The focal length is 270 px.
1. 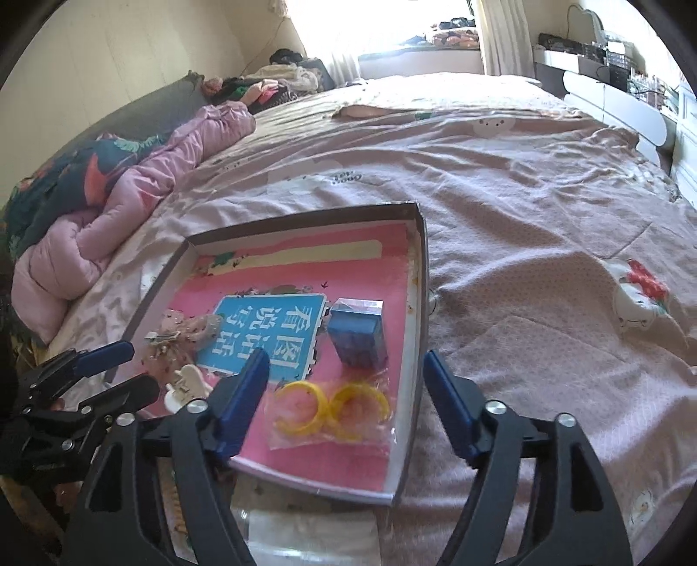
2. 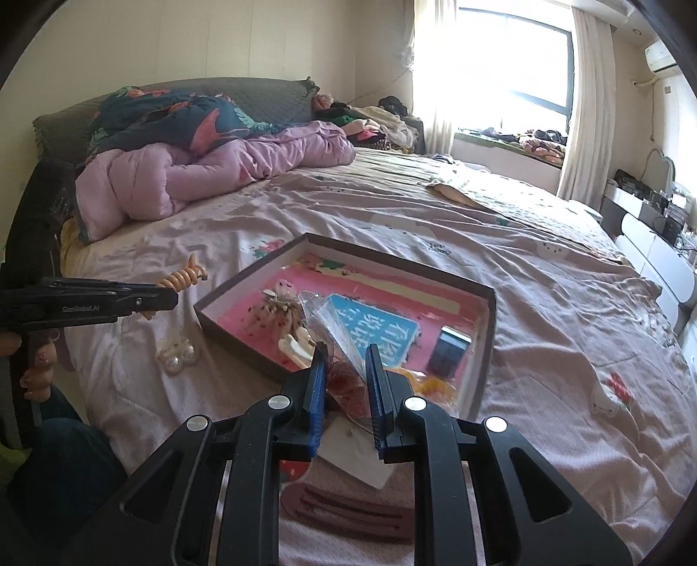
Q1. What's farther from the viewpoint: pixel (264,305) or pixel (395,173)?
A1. I'd go with pixel (395,173).

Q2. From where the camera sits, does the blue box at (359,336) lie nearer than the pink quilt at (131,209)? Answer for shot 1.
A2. yes

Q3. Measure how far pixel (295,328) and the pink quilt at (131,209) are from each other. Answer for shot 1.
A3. Estimated: 756 millimetres.

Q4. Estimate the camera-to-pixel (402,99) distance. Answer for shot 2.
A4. The camera is 2318 millimetres from pixel (402,99).

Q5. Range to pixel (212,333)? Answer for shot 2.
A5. It's roughly 261 millimetres from the lens.

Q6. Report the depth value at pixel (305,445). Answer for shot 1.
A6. That's 149 millimetres.

